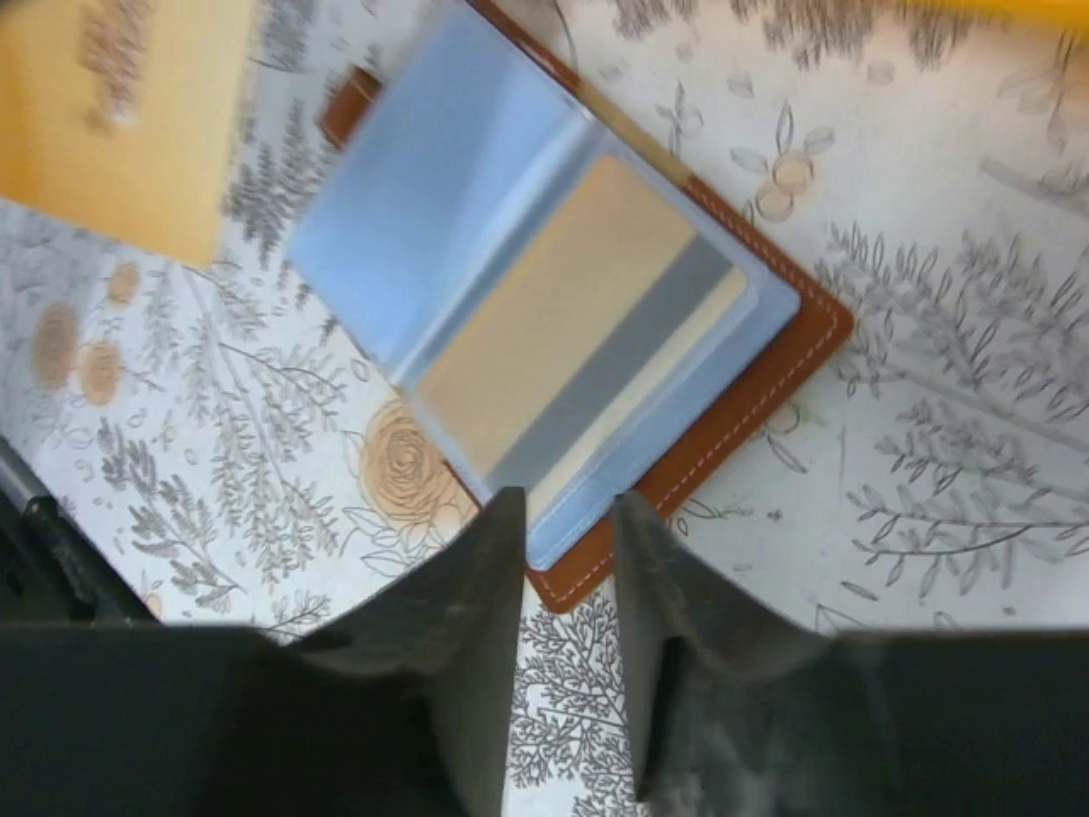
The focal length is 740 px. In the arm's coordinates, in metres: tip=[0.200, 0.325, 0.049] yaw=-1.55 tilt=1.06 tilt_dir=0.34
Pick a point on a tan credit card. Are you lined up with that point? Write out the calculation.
Tan credit card: pixel (101, 80)
Going straight down, the gripper lands at: (653, 505)
Gap right in the picture ≈ -0.064 m
Gap up in the picture ≈ 0.079 m
Picture right, in the arm's axes = (cos(yaw), sin(yaw)) = (cos(-1.55), sin(-1.55)) = (0.021, -1.000)
Picture up, in the arm's axes = (-sin(yaw), cos(yaw)) = (1.000, 0.021)
Move = gap right * picture right + gap up * picture up = -0.064 * (0.021, -1.000) + 0.079 * (1.000, 0.021) = (0.078, 0.066) m
Target = tip + move = (0.200, 0.325) + (0.078, 0.066) = (0.278, 0.391) m
Length of the move = sqrt(0.078^2 + 0.066^2) = 0.102 m
Lined up (within 0.02 m)? 0.102 >= 0.02, so no
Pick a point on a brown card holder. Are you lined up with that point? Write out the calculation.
Brown card holder: pixel (812, 336)
Going straight down, the gripper lands at: (653, 505)
Gap right in the picture ≈ 0.043 m
Gap up in the picture ≈ 0.037 m
Picture right, in the arm's axes = (cos(yaw), sin(yaw)) = (cos(-1.55), sin(-1.55)) = (0.021, -1.000)
Picture up, in the arm's axes = (-sin(yaw), cos(yaw)) = (1.000, 0.021)
Move = gap right * picture right + gap up * picture up = 0.043 * (0.021, -1.000) + 0.037 * (1.000, 0.021) = (0.038, -0.042) m
Target = tip + move = (0.200, 0.325) + (0.038, -0.042) = (0.238, 0.283) m
Length of the move = sqrt(0.038^2 + (-0.042)^2) = 0.057 m
Lined up (within 0.02 m)? 0.057 >= 0.02, so no
